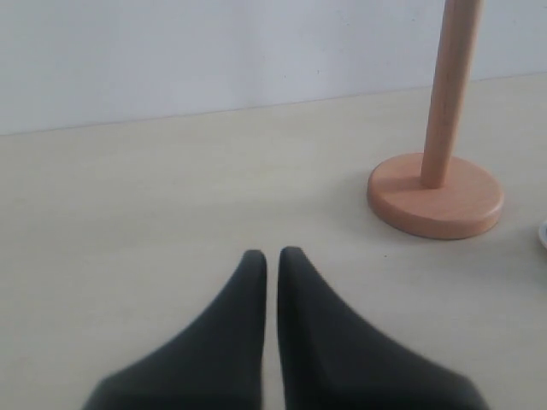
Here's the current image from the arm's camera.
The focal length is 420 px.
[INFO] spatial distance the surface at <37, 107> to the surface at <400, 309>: 23.0 inches
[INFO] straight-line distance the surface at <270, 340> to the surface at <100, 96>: 19.1 inches
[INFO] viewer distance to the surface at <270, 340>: 12.2 inches
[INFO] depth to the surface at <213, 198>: 18.4 inches
